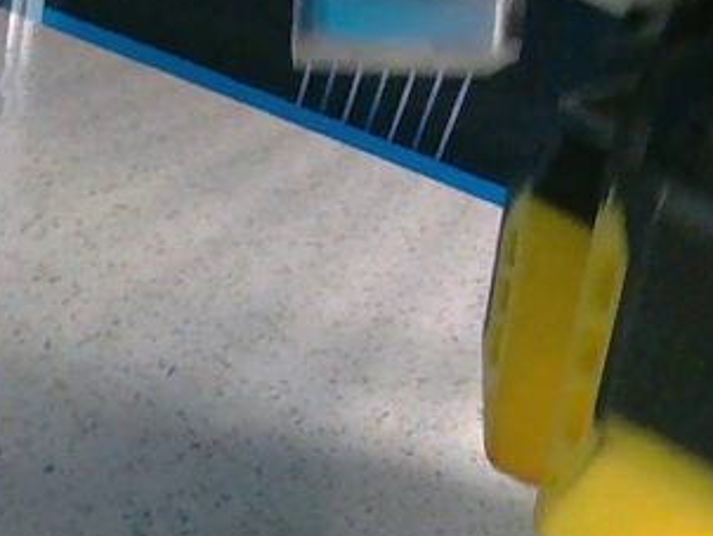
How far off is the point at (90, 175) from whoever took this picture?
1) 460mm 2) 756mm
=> 1
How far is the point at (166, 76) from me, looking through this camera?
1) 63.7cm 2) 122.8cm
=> 1
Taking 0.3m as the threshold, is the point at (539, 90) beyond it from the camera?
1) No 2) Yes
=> 2
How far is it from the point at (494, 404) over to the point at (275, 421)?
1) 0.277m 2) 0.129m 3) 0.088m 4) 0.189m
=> 2
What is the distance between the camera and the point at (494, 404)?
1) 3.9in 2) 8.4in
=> 2
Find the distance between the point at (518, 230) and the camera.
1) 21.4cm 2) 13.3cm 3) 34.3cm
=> 1
